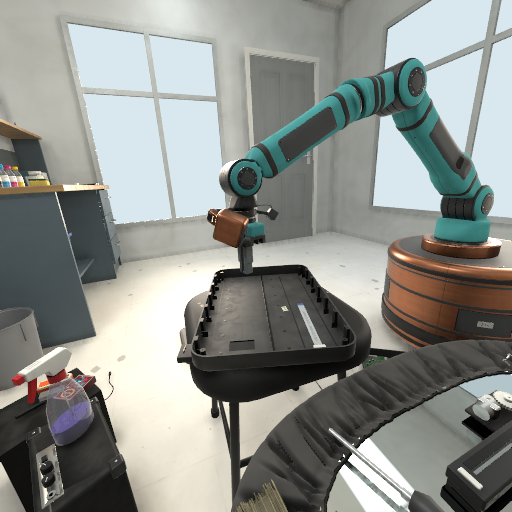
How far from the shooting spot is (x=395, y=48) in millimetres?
2303

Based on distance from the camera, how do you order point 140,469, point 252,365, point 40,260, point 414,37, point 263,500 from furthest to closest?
point 414,37
point 40,260
point 140,469
point 252,365
point 263,500

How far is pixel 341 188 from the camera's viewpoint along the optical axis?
3.259 metres

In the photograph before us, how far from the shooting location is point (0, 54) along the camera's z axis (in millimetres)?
1917

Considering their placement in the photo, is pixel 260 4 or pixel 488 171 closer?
pixel 488 171

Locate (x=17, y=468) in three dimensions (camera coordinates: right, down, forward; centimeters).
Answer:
(-56.0, 49.9, 57.6)

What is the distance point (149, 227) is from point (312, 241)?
191.1cm

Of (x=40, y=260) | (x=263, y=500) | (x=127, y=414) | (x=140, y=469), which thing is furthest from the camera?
(x=40, y=260)

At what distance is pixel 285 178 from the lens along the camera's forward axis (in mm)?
2991

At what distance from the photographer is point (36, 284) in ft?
3.890

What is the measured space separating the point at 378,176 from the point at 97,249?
287.5 centimetres

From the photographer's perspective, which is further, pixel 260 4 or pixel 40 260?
pixel 260 4

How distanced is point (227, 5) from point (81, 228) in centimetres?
253.7

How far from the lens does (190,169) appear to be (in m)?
2.645

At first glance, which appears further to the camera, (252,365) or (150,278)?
(150,278)

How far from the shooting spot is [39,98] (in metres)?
2.063

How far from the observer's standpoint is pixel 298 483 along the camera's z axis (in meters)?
0.255

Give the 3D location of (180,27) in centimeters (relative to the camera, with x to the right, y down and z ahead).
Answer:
(-70.9, -214.7, 230.7)

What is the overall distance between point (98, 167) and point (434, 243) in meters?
2.689

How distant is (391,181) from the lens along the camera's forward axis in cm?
256.1

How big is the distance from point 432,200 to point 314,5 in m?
2.507

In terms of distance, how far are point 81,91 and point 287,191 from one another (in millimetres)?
2204

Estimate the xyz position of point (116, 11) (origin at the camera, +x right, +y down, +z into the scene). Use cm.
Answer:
(-119.8, -210.0, 211.0)
